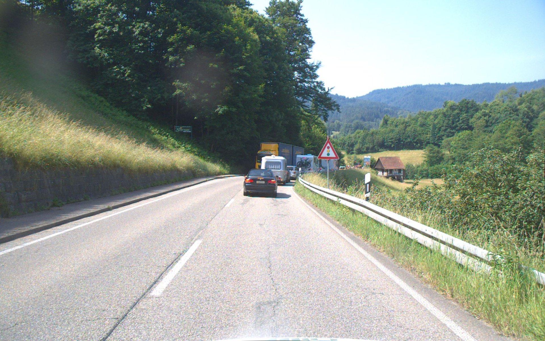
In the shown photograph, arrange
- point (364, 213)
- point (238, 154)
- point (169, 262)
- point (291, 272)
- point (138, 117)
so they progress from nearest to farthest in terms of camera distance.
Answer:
point (291, 272)
point (169, 262)
point (364, 213)
point (138, 117)
point (238, 154)

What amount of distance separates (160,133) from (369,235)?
45219mm

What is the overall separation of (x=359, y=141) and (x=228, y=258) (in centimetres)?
501

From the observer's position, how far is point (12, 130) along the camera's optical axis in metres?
13.8

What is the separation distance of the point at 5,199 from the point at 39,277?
6.68 metres

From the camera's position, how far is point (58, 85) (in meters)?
48.1

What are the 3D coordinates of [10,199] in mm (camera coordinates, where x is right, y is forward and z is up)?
(-7058, 12141, -790)

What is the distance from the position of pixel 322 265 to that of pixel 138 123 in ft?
154

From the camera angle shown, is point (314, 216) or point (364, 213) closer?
point (364, 213)

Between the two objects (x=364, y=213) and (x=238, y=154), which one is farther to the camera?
(x=238, y=154)

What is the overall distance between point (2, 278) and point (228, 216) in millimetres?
8045

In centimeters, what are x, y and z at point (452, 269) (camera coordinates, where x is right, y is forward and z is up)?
(214, 559, -118)

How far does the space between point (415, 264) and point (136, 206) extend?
12.3 meters

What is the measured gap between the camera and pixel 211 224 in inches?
471

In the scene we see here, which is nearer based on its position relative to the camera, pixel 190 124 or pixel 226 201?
pixel 226 201

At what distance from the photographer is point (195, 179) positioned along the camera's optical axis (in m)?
38.6

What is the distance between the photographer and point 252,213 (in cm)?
1495

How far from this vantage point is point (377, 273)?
6.68 meters

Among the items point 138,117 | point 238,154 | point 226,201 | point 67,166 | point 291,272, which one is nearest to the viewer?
point 291,272

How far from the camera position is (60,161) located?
1547 cm

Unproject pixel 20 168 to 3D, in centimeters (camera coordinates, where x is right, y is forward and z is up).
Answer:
(-719, 1286, -1)

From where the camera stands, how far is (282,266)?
7.10 meters

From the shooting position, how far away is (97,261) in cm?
738
